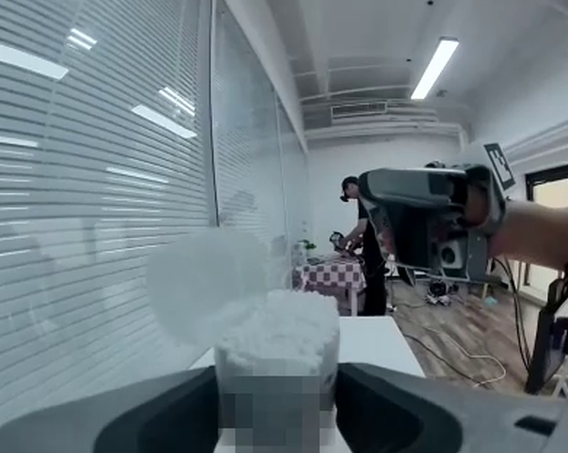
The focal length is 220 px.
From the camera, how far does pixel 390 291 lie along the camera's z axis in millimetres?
3189

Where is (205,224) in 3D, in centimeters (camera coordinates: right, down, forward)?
(-25.9, -1.1, 70.9)

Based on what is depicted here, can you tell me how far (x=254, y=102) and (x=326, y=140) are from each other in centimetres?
305.7

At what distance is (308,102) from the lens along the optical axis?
342.6 centimetres

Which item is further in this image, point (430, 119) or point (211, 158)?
point (430, 119)

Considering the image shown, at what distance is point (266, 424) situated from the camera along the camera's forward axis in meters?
0.059

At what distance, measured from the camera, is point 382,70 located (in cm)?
283.5

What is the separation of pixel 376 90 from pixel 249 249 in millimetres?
3595

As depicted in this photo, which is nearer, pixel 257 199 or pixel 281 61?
pixel 257 199

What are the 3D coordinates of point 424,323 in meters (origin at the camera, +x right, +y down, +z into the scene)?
(1.618, 1.043, 2.087)

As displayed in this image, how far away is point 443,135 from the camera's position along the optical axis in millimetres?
3658

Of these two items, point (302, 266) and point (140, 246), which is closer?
point (140, 246)

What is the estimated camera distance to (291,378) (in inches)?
2.37

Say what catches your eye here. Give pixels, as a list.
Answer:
- tub (275,343)

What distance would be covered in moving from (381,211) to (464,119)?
15.823 ft

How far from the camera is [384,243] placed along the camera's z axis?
0.739 ft

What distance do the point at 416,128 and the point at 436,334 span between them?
3368 millimetres

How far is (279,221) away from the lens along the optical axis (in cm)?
164.8
